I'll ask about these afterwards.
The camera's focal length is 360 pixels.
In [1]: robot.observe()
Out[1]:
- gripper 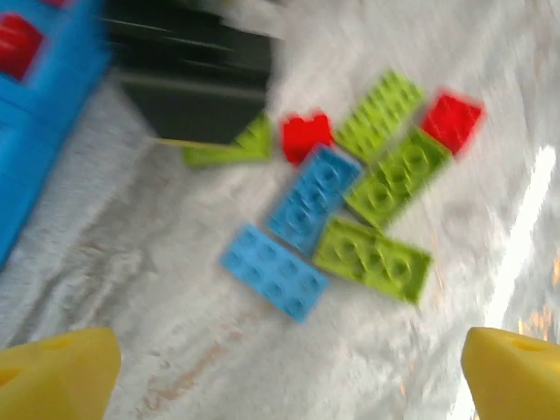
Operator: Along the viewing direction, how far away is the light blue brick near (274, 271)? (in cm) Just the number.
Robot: 22.1
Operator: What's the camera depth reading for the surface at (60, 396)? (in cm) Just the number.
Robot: 7.2
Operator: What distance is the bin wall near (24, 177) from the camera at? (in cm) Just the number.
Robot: 24.7
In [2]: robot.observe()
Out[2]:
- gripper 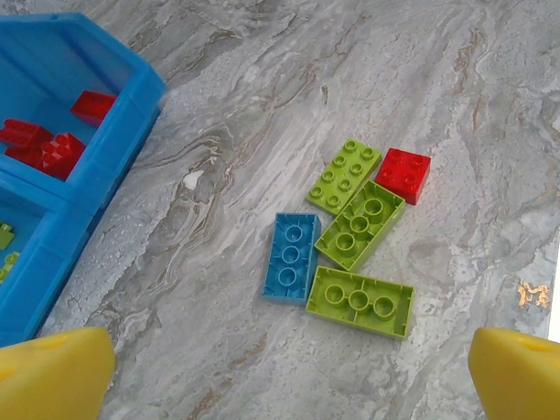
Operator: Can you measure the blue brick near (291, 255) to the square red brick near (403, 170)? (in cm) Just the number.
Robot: 10.3
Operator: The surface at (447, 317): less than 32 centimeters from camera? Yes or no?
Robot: Yes.
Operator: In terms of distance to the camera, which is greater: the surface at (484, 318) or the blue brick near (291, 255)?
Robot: blue brick near (291, 255)
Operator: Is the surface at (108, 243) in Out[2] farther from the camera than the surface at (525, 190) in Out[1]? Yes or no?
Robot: Yes.
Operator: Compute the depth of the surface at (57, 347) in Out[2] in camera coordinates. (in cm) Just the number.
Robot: 7.8
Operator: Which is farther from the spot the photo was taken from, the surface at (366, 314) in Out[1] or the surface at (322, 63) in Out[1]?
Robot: surface at (322, 63) in Out[1]
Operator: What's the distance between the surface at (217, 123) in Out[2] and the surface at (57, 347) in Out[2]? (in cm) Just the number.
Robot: 31.0
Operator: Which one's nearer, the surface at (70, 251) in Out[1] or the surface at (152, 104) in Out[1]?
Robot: surface at (152, 104) in Out[1]
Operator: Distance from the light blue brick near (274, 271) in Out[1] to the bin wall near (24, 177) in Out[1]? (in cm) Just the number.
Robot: 18.4
